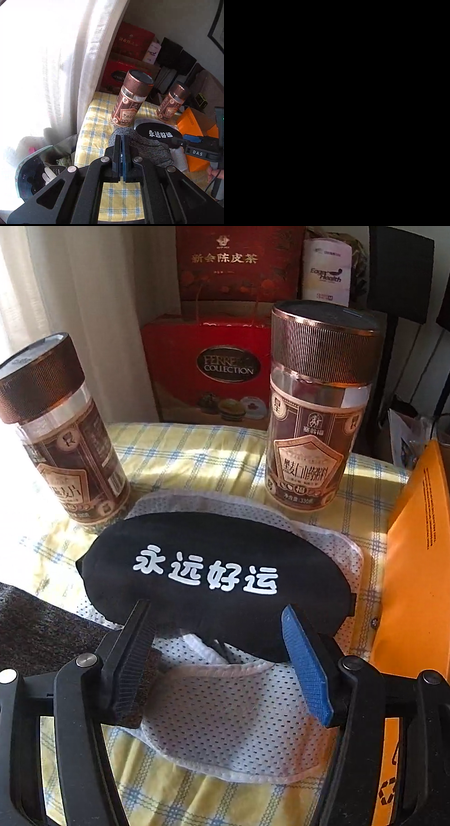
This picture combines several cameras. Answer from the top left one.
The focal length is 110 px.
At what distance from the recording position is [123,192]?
0.592ft

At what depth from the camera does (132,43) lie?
52.6 cm

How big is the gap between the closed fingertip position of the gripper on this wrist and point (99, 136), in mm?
151

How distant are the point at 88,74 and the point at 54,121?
0.775 ft

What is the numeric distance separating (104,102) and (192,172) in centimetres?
40.2

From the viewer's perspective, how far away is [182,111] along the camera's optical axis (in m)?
0.82

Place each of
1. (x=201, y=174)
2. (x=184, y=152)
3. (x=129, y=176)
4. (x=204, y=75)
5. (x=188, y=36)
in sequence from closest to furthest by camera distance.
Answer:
1. (x=129, y=176)
2. (x=184, y=152)
3. (x=201, y=174)
4. (x=188, y=36)
5. (x=204, y=75)

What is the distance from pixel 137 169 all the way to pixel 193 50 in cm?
127.1

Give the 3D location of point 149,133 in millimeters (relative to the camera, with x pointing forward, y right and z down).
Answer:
(284, 105, 60)

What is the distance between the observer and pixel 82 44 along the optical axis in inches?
10.01

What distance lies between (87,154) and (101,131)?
7.8cm

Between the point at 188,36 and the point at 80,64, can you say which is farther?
the point at 188,36

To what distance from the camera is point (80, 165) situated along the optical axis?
209 millimetres

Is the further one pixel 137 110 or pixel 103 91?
pixel 103 91

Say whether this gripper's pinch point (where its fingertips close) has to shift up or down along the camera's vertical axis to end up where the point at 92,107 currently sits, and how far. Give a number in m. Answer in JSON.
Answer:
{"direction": "up", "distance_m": 0.048}

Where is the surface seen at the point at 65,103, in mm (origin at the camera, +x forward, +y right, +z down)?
(343, -161, -28)

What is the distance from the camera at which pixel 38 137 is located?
1.056 feet

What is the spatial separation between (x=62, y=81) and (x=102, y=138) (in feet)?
0.62

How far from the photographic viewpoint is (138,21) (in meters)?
0.66

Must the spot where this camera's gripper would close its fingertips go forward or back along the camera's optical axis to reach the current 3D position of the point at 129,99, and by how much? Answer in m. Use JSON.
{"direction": "forward", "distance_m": 0.102}

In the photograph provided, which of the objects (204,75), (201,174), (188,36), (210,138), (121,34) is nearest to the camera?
(210,138)

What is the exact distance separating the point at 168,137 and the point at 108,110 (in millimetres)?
212

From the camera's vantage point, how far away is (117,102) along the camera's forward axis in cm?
26.8

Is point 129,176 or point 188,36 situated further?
point 188,36

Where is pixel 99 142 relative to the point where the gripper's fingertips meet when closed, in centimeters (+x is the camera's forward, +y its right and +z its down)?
(12.9, -4.2, 4.3)

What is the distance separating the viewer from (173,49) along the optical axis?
23.12 inches

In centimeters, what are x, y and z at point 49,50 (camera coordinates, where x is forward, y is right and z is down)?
(18.4, -14.6, -13.9)
